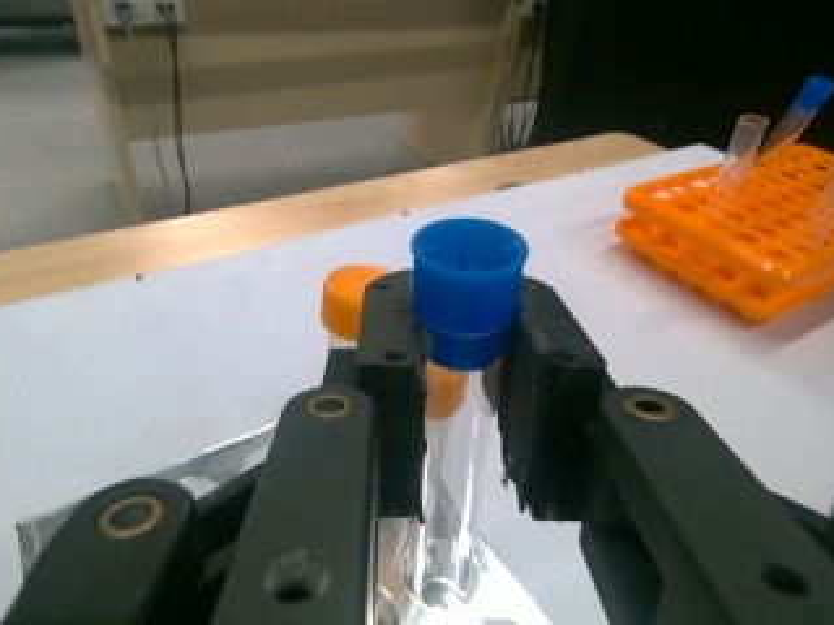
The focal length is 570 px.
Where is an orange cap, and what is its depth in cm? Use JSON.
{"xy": [347, 279], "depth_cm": 14.0}
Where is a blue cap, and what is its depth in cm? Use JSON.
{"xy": [467, 251], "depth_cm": 10.0}
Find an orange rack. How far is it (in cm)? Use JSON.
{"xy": [736, 251], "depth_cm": 34.2}
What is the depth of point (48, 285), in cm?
36.9
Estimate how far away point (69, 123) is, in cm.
238.3
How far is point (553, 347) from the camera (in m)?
0.08
